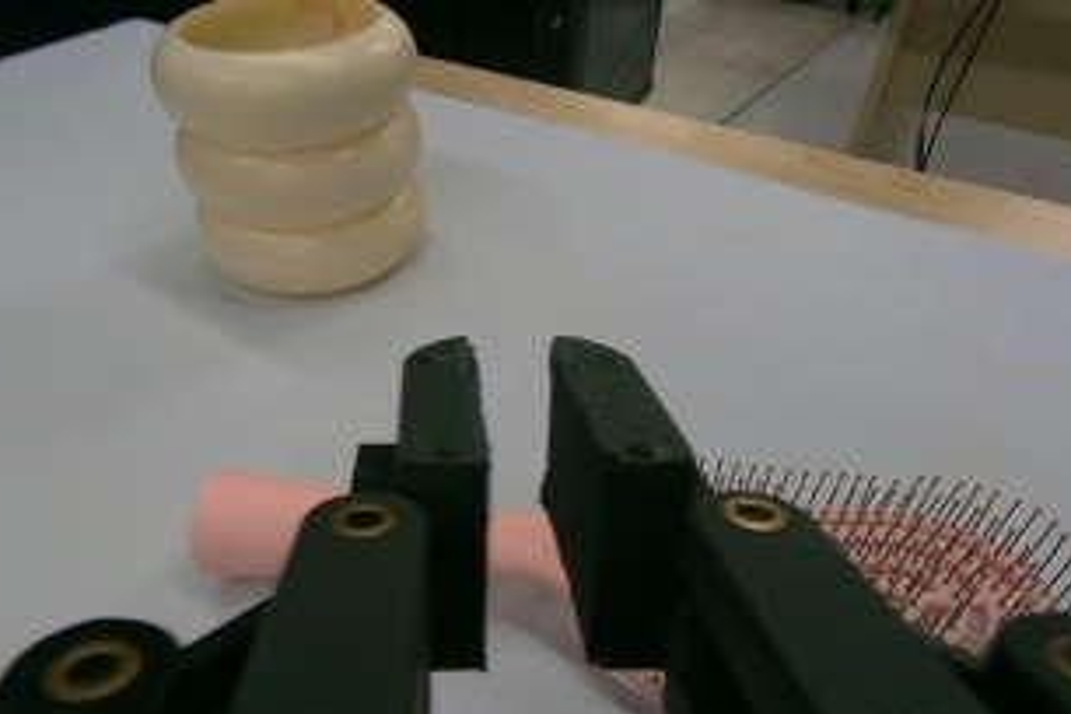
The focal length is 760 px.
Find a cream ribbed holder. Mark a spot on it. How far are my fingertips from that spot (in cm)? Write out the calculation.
Where the fingertips would meet: pixel (517, 464), depth ≈ 11.2 cm
Cream ribbed holder: pixel (281, 71), depth ≈ 26.2 cm
Forward = object depth − fingertip depth = 26.2 − 11.2 = 15.0 cm
Right of the fingertips ≈ -6.9 cm
Down from the fingertips ≈ -12.7 cm
Total distance = √(forward² + right² + down²) = √(15.0² + (-6.9)² + (-12.7)²) = 20.8 cm
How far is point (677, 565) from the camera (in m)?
0.080
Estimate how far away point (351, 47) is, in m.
0.273
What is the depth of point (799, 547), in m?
0.070
